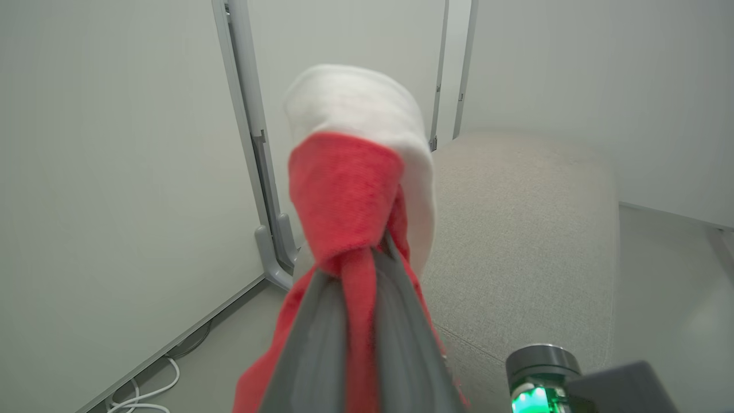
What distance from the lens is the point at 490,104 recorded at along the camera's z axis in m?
1.316

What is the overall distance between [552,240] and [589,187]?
13.04 inches

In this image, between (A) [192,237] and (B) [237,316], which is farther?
(B) [237,316]

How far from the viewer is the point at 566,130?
1.196m

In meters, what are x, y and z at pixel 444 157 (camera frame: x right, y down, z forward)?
(0.250, -0.127, 0.898)

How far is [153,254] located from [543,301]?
724mm

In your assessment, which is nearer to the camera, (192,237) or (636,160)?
(192,237)

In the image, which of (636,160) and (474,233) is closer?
(474,233)

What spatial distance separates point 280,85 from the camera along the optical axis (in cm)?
70.7

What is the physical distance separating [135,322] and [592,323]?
83.7 cm

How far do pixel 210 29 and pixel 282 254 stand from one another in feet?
2.022

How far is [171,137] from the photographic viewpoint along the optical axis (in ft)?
1.787

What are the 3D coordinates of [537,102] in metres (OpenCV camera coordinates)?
(0.743, -0.412, 1.204)

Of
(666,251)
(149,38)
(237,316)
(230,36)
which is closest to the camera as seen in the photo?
(149,38)

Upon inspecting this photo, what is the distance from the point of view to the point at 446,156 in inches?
35.28

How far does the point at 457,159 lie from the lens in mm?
861

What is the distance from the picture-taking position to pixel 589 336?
362mm

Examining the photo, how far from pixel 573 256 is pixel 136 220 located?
0.810m

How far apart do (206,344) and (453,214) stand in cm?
72.7

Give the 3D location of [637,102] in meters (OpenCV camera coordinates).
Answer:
(1.046, -0.362, 1.035)

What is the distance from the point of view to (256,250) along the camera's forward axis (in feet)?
2.640

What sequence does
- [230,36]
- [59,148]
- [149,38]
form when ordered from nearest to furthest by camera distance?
[59,148] < [149,38] < [230,36]

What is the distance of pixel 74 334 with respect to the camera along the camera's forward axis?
0.488 metres
